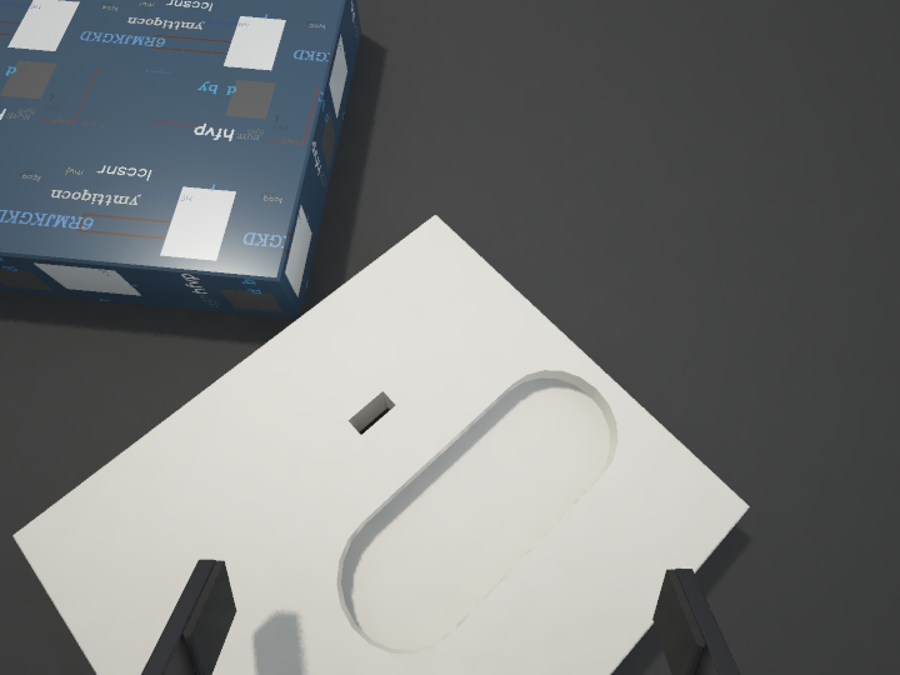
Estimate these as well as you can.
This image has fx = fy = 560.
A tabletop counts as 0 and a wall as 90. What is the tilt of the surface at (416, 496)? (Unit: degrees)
0
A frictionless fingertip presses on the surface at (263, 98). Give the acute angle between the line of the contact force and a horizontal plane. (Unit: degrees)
90
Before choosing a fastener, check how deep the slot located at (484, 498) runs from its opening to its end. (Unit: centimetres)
0.7
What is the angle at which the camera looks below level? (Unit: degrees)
68
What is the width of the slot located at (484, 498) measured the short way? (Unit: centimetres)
3.5
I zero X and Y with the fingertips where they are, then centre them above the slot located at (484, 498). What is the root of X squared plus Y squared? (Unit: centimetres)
2.4
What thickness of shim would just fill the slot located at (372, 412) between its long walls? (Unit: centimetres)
0.6
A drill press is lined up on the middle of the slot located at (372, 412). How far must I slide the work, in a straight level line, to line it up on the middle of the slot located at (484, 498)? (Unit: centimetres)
3.9
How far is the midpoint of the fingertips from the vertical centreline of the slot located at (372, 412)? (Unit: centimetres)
4.9
